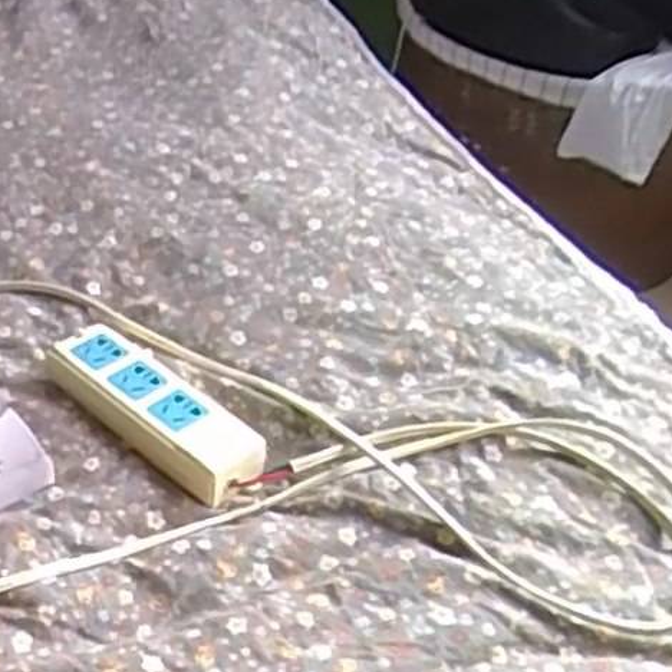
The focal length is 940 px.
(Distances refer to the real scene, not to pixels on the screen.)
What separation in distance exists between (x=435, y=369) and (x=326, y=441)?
106 mm

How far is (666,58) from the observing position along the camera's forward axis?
123.7cm

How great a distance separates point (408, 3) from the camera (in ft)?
4.556

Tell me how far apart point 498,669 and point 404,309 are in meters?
0.297

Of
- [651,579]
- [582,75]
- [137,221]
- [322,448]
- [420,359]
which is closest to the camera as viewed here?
[651,579]

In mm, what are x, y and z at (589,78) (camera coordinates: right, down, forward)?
(293, -305, 1235)

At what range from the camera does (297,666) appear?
48.6 centimetres

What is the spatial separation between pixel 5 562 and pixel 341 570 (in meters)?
0.203

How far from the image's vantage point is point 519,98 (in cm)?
127.7

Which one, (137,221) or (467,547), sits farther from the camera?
(137,221)

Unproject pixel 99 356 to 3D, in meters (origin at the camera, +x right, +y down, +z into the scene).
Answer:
(-0.172, 0.015, 0.663)

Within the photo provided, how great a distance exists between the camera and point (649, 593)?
0.550 meters

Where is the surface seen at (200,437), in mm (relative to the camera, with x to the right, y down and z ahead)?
(-89, 66, 603)

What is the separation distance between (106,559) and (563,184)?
0.942 meters

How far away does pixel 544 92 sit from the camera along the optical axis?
1252mm

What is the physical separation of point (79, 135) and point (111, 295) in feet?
0.721

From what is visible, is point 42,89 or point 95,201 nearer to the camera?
point 95,201

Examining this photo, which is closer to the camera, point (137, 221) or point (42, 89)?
point (137, 221)

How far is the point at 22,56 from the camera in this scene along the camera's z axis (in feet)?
3.311

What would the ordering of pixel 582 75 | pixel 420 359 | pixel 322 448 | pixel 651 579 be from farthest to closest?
pixel 582 75
pixel 420 359
pixel 322 448
pixel 651 579

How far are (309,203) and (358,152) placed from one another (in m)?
0.119

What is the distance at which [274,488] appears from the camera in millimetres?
608

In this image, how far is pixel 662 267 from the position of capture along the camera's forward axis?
1560 millimetres
